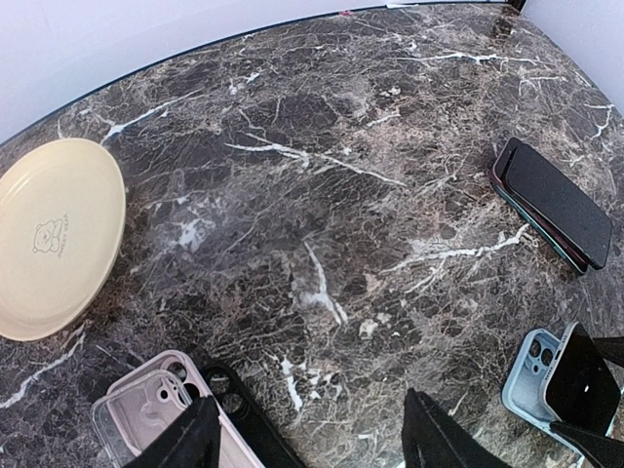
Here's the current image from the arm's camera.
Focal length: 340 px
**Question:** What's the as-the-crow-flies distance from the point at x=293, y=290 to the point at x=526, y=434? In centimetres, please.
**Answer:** 23.9 cm.

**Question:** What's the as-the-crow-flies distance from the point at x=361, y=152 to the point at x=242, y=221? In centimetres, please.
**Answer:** 12.7 cm.

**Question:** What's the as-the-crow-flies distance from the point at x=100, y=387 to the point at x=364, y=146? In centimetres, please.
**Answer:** 31.4 cm.

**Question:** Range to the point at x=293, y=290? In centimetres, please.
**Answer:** 25.2 cm.

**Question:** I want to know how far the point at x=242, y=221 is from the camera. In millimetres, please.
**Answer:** 272 mm.

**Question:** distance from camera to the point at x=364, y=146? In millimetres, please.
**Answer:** 307 mm.

